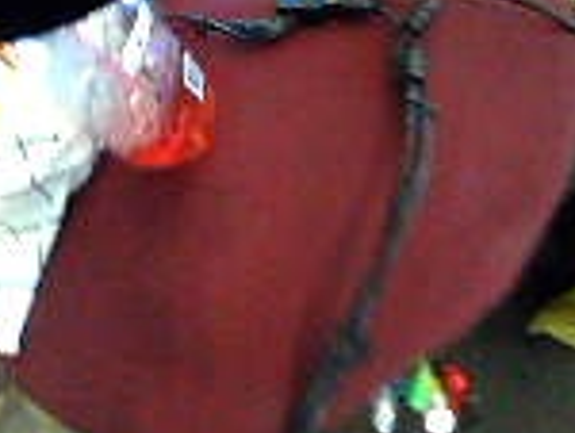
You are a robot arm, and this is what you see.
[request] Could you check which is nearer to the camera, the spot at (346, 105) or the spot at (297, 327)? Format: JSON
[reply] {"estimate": "spot at (297, 327)"}
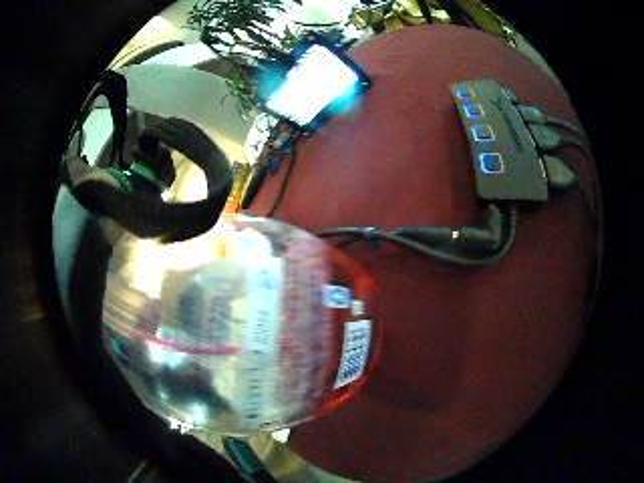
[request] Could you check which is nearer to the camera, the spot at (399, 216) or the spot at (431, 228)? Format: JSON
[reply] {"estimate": "spot at (431, 228)"}
